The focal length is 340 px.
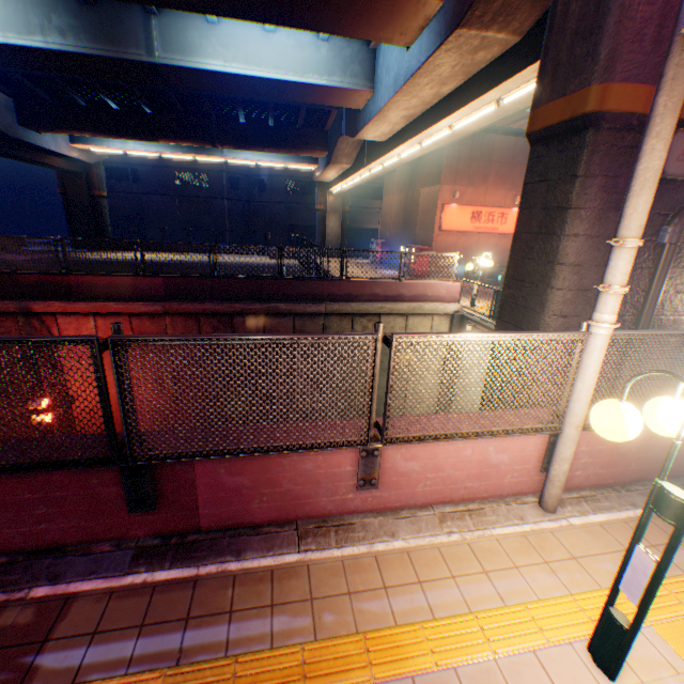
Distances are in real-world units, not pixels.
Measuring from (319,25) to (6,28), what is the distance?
9.53 meters

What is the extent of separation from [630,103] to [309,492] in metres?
6.35

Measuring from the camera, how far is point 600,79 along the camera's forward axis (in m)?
4.46

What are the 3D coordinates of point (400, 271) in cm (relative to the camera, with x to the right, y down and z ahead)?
(244, -294, 1434)

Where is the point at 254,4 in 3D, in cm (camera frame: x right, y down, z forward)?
(-196, -761, 771)

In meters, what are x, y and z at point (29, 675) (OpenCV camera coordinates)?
(-2.24, 2.40, 2.46)

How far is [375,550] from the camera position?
3549mm

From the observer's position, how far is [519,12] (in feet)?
21.0

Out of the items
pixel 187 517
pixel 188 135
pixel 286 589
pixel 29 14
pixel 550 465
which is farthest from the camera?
pixel 188 135

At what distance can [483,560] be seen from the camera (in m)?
3.50

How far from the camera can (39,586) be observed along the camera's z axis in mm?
3049

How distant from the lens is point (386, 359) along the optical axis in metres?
15.3

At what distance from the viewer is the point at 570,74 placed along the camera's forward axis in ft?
15.8

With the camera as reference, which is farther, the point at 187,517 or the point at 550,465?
the point at 550,465

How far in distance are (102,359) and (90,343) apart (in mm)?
148

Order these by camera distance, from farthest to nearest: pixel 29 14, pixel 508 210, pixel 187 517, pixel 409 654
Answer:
pixel 508 210, pixel 29 14, pixel 187 517, pixel 409 654

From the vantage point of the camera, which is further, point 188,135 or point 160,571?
point 188,135

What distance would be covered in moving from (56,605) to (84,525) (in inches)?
24.9

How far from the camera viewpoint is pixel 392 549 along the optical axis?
3570 mm

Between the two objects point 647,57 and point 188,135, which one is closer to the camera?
point 647,57

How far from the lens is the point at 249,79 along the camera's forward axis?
11742 millimetres

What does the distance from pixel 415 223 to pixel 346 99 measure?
1294 centimetres

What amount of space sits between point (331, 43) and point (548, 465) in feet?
46.3
